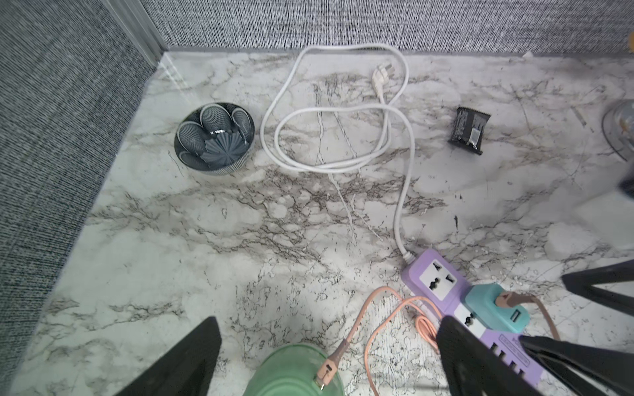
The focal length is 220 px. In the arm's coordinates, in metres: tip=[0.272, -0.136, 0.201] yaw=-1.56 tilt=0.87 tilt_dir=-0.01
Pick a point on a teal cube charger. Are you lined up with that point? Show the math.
Teal cube charger: pixel (503, 319)
Where the gripper would land, going straight down: (321, 310)
Error right in the picture ≈ 0.170 m
Error up in the picture ≈ -0.007 m
Picture right, in the arm's axes = (cos(yaw), sin(yaw)) = (cos(-1.56), sin(-1.56)) = (0.011, -1.000)
Picture up, in the arm's axes = (-sin(yaw), cos(yaw)) = (1.000, 0.011)
Move = error right · picture right + error up · picture up = 0.170 · (0.011, -1.000) + (-0.007) · (1.000, 0.011) = (-0.005, -0.170) m
Goal = tip + move = (0.272, -0.136) + (-0.005, -0.170) = (0.267, -0.306) m
Distance to move = √((-0.005)² + (-0.170)²) = 0.170 m
Lined up (within 0.02 m)? 0.170 ≥ 0.02, so no
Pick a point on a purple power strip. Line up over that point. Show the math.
Purple power strip: pixel (430, 277)
Where the gripper would land, going straight down: (321, 310)
Error right in the picture ≈ 0.130 m
Error up in the picture ≈ 0.035 m
Picture right, in the arm's axes = (cos(yaw), sin(yaw)) = (cos(-1.56), sin(-1.56)) = (0.011, -1.000)
Picture up, in the arm's axes = (-sin(yaw), cos(yaw)) = (1.000, 0.011)
Move = error right · picture right + error up · picture up = 0.130 · (0.011, -1.000) + 0.035 · (1.000, 0.011) = (0.036, -0.130) m
Goal = tip + move = (0.272, -0.136) + (0.036, -0.130) = (0.308, -0.266) m
Distance to move = √(0.036² + (-0.130)²) = 0.135 m
Lined up to begin with (within 0.02 m)? 0.135 ≥ 0.02, so no
